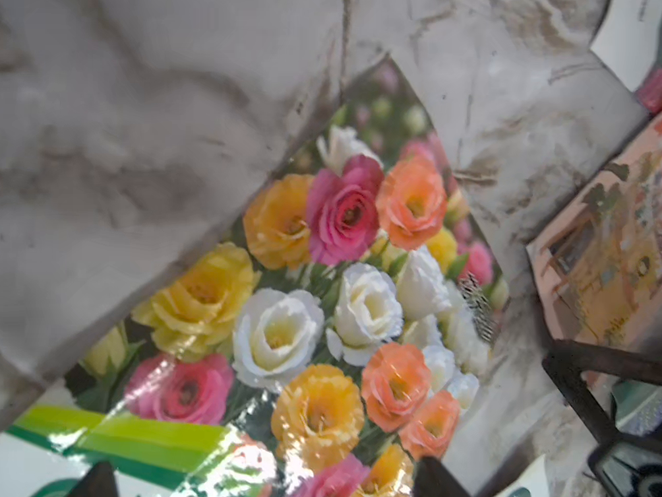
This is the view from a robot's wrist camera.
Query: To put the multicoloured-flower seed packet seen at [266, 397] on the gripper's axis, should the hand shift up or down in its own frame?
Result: Down.
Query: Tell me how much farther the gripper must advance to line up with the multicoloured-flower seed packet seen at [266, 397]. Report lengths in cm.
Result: Approx. 4.5 centimetres.
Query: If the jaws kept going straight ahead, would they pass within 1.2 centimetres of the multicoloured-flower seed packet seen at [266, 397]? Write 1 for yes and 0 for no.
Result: 0
